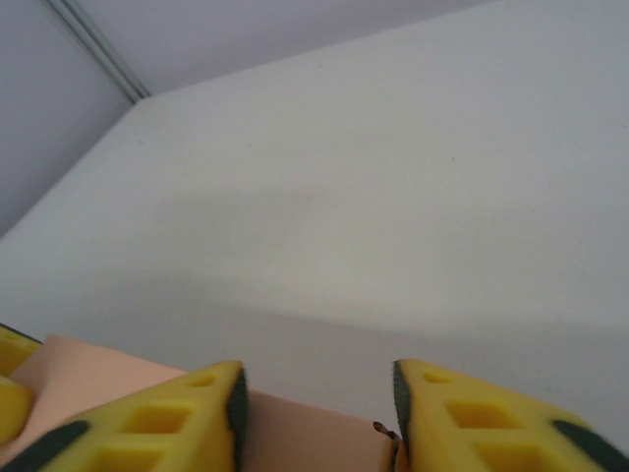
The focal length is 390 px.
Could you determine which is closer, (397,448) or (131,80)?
(397,448)

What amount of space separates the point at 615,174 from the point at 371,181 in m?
0.143

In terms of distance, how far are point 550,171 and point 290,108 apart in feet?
0.911

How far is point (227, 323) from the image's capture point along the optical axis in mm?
249

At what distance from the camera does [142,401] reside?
7.2 centimetres

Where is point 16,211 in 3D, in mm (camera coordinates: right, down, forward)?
(-469, -37, 592)

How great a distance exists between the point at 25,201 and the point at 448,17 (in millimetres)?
661

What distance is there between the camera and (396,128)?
0.312 meters

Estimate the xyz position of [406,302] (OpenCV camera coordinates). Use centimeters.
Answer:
(4.8, 3.6, 20.5)

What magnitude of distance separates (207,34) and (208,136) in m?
0.240

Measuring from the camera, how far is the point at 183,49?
0.640 meters

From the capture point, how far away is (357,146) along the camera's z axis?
12.57 inches

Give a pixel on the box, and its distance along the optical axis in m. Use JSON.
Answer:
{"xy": [306, 437], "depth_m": 0.086}

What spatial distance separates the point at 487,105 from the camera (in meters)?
0.283

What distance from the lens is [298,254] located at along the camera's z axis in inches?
10.39

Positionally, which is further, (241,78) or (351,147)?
(241,78)

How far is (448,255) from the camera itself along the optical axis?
0.213m

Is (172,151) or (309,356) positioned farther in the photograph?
(172,151)
